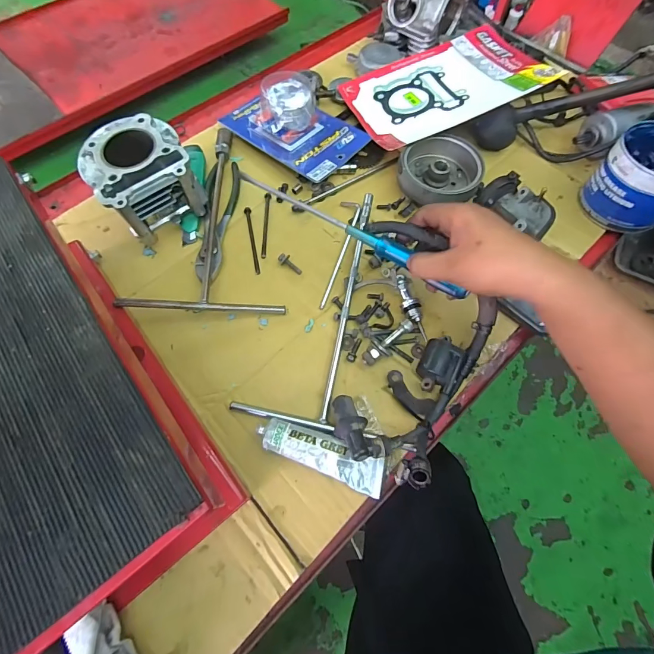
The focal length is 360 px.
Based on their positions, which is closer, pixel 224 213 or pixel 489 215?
pixel 489 215

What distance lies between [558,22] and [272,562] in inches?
35.81

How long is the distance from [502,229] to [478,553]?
1.495 feet

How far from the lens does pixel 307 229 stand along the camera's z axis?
0.482 m

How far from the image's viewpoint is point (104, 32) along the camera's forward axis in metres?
1.501

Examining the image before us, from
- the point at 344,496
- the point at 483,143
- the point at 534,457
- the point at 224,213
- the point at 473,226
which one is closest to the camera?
the point at 473,226

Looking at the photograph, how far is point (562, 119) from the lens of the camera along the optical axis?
563mm

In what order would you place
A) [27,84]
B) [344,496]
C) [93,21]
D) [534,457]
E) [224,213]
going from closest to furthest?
[344,496], [224,213], [534,457], [27,84], [93,21]

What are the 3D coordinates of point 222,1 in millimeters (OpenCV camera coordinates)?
(-493, -1536, 1617)

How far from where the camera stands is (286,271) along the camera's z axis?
17.95 inches

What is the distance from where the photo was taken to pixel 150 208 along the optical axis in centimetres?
41.2

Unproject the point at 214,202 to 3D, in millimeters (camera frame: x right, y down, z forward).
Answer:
(-151, -168, 475)

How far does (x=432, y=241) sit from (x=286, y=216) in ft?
0.700

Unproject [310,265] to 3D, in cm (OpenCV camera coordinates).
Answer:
(-2.2, -8.0, 46.0)

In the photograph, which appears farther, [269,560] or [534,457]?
[534,457]

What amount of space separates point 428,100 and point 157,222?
43.1cm

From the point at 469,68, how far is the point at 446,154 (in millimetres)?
169

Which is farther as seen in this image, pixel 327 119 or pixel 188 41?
pixel 188 41

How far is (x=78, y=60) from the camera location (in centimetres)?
140.4

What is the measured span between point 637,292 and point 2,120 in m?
2.370

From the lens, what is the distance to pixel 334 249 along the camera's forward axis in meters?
0.468

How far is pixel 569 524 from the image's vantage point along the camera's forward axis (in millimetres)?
991

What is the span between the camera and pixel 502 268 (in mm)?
312
